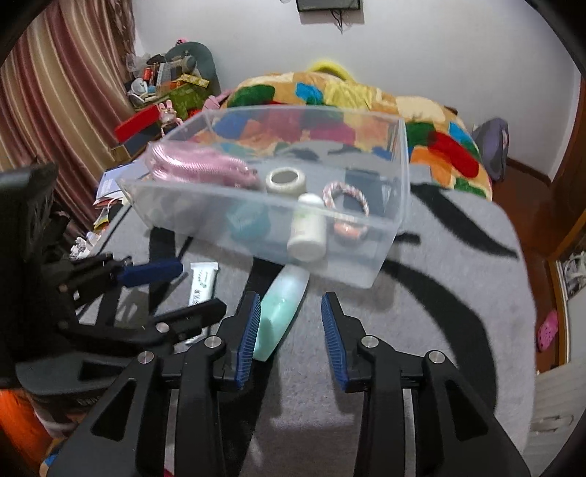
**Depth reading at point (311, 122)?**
Estimated at 8.7 in.

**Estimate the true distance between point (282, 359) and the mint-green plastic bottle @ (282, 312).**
About 1.3 in apart.

